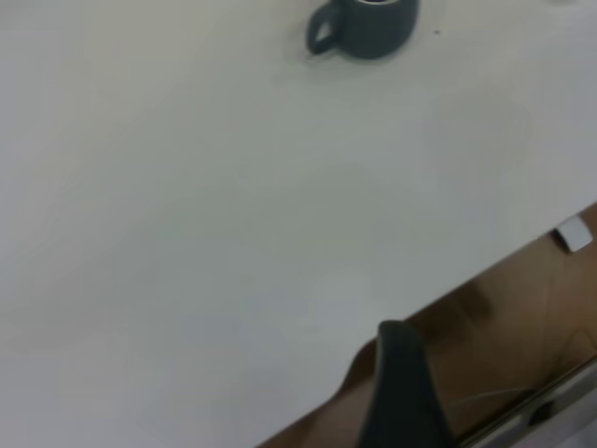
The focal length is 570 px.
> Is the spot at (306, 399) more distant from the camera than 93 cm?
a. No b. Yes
a. No
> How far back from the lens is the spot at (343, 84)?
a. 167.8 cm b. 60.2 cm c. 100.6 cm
b. 60.2 cm
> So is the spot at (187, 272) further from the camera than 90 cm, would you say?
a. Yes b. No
b. No
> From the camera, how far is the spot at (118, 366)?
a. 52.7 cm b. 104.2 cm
a. 52.7 cm
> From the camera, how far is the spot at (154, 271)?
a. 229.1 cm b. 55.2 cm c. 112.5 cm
b. 55.2 cm
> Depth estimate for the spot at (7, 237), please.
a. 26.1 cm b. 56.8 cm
b. 56.8 cm
